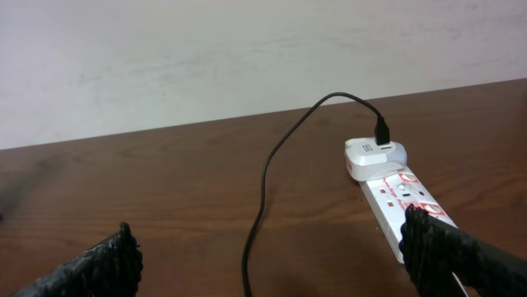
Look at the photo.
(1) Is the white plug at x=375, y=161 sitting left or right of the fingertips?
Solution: right
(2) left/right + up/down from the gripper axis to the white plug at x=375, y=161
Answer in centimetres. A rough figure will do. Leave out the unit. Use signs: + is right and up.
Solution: (14, -8)
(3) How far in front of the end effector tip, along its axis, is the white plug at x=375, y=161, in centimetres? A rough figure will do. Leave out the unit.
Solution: 21
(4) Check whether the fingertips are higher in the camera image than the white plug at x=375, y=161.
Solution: no
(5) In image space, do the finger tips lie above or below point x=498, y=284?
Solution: above
